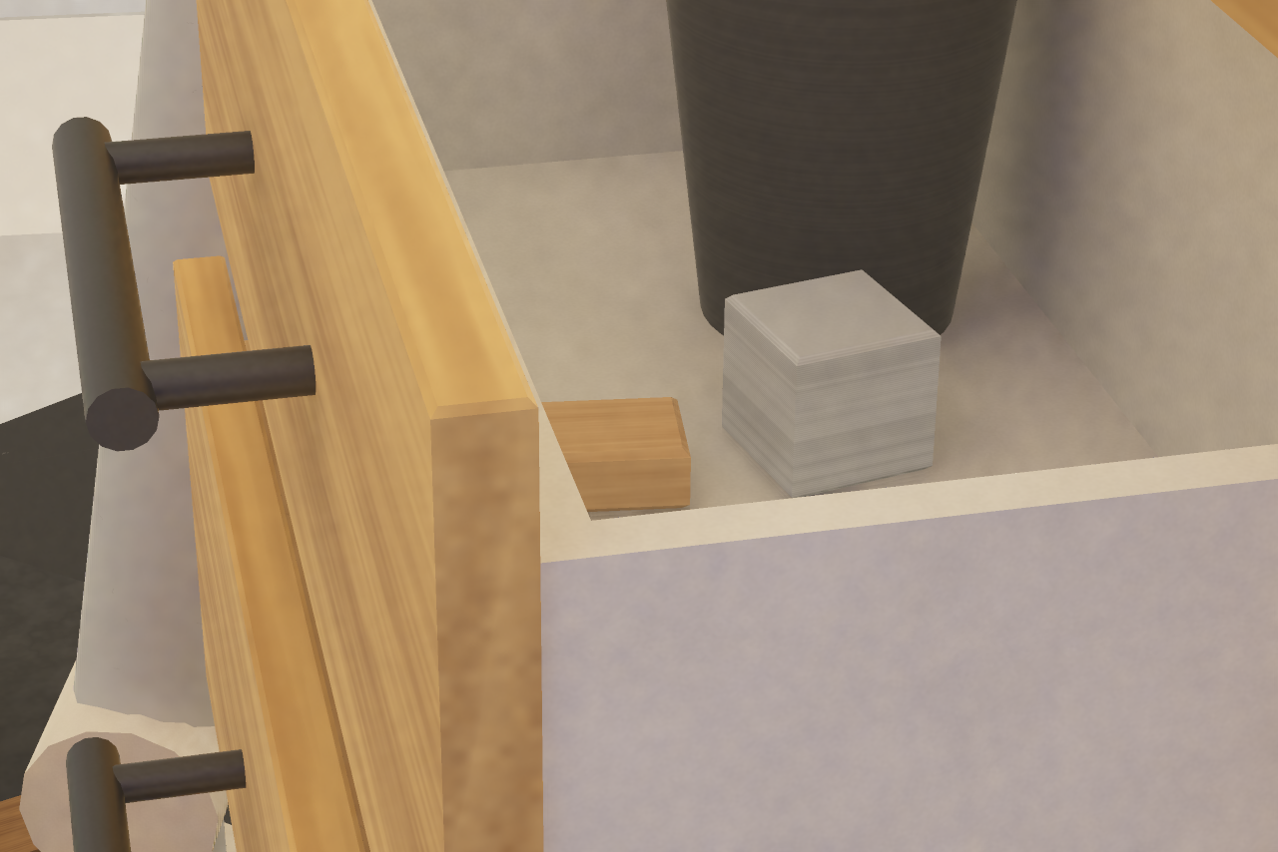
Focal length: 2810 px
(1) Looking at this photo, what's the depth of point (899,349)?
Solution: 51.1 centimeters.
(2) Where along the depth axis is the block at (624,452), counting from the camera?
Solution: 50.7 centimeters.
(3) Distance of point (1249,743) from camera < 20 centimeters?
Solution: No.
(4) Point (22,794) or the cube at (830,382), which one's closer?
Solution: The cube at (830,382).
